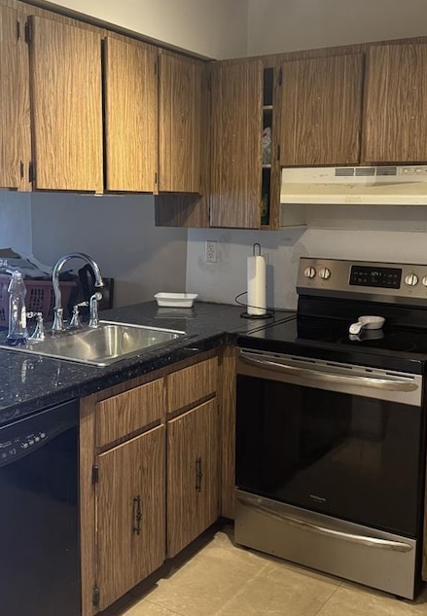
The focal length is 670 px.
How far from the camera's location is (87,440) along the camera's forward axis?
2.15 m

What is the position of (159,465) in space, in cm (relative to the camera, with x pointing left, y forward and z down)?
(20, 253, 58)

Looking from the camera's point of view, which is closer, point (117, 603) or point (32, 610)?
point (32, 610)

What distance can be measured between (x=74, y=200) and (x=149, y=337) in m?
1.31

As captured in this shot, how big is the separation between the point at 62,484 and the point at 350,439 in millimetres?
1083

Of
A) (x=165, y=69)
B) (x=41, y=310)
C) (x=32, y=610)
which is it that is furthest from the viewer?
(x=41, y=310)

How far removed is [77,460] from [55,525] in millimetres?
196

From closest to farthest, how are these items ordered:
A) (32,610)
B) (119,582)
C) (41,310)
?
(32,610) → (119,582) → (41,310)

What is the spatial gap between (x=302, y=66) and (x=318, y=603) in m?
2.16

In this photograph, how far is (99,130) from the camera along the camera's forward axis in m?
2.53

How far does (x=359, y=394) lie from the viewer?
8.24 feet

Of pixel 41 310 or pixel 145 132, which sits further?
pixel 41 310

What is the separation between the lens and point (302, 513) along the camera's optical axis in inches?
107

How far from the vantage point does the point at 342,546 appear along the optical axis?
263 cm

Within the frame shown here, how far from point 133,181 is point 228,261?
88 centimetres

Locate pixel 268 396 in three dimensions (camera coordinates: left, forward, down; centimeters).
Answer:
(-22, 273, 35)

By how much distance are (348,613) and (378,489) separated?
0.45 metres

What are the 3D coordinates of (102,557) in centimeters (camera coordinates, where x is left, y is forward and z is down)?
(37, 227, 82)

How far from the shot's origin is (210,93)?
315 centimetres

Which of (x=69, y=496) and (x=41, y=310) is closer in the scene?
(x=69, y=496)

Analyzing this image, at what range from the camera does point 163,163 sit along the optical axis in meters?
2.91

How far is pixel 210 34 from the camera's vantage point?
122 inches

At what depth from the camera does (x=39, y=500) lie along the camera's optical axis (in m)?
1.98
